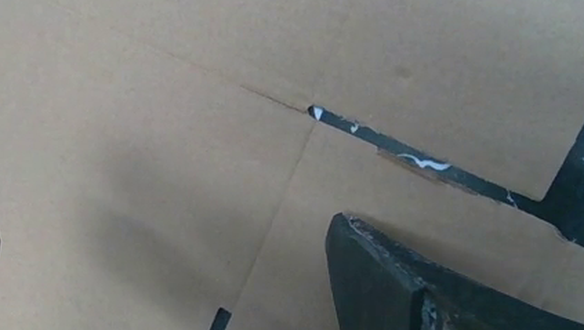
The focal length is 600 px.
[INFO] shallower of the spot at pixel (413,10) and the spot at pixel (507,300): The spot at pixel (507,300)
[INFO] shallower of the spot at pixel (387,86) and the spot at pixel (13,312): The spot at pixel (387,86)
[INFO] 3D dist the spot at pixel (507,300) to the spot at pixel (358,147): 6.8 cm
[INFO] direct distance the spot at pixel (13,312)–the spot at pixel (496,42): 17.6 cm
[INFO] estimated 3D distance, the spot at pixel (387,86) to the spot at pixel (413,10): 1.9 cm
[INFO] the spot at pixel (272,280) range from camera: 16.7 cm
